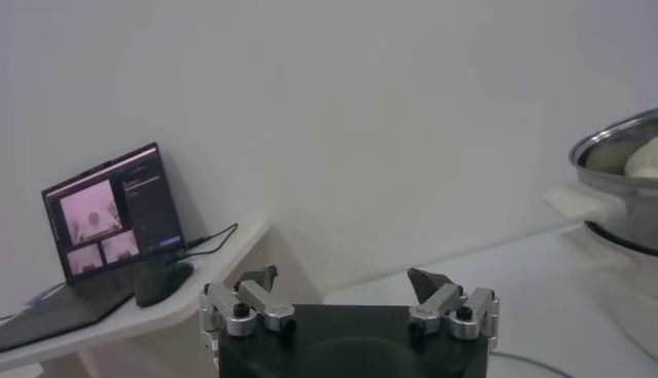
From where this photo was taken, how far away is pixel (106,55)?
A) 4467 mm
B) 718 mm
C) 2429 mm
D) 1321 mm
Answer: B)
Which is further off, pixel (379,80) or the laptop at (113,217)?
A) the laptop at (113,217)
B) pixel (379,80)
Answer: A)
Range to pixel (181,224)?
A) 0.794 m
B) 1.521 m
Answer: A)
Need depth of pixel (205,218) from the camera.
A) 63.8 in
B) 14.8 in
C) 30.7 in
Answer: C)
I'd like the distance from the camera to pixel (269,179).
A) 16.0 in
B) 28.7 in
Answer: B)
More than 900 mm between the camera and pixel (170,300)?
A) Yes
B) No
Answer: B)
